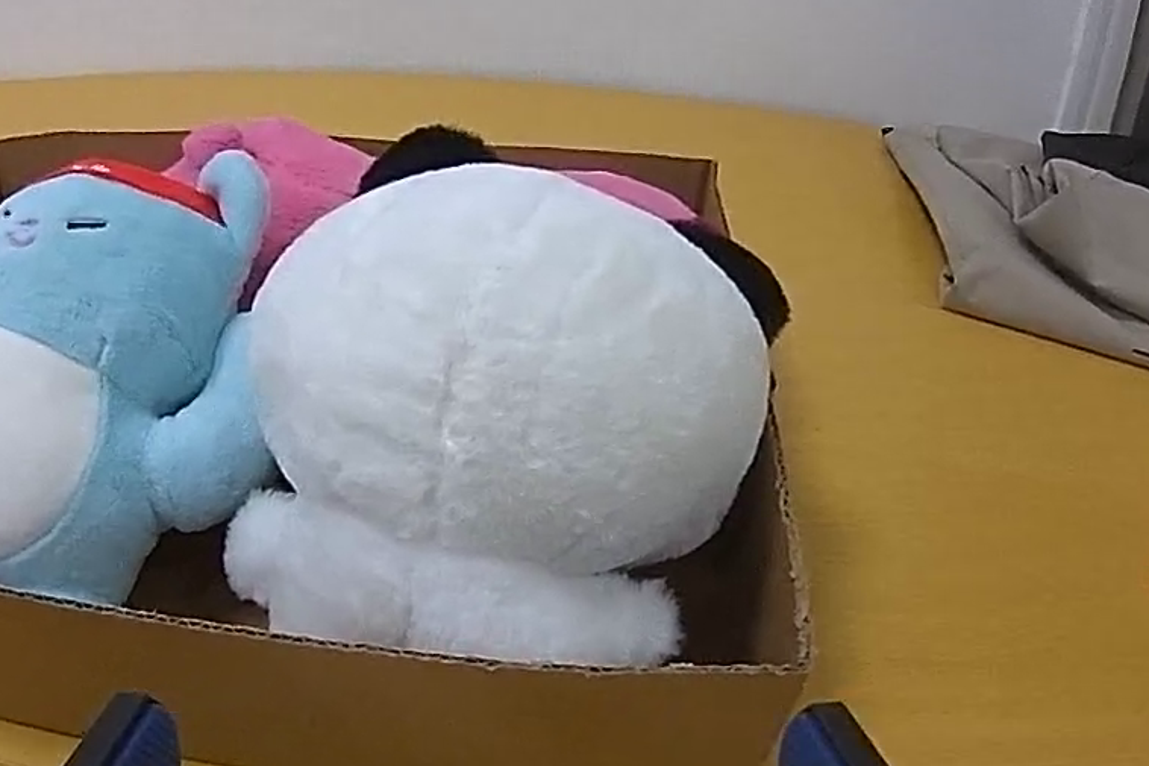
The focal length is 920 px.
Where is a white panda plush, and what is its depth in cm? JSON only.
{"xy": [516, 383], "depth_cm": 23.8}
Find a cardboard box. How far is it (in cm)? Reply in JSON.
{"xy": [575, 739], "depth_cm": 24.3}
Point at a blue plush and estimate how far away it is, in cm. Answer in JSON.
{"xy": [70, 410], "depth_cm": 28.3}
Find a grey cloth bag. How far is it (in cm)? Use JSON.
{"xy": [1072, 252], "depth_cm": 54.7}
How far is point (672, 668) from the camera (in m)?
0.22
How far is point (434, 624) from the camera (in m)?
0.25
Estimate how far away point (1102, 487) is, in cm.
41.1
